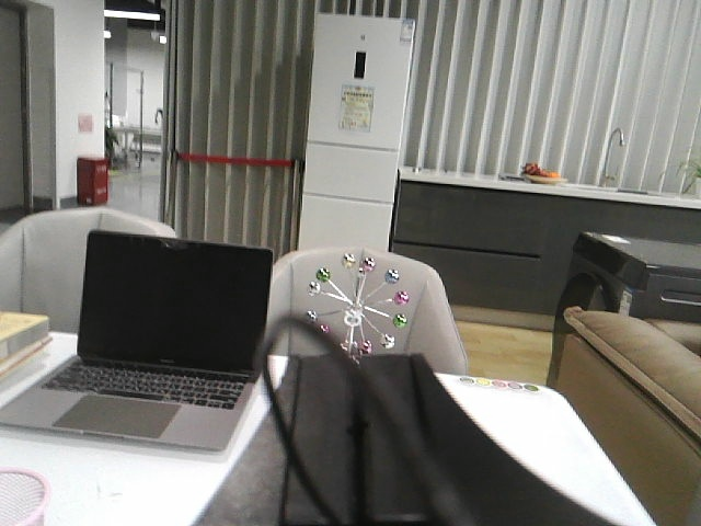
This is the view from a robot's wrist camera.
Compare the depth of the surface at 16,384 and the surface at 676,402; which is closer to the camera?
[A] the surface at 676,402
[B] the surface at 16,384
B
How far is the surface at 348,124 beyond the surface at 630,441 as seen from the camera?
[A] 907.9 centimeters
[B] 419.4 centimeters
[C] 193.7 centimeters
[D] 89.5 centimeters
C
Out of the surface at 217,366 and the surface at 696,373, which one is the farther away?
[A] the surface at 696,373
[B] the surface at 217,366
A
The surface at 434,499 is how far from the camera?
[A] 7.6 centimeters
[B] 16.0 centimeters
A
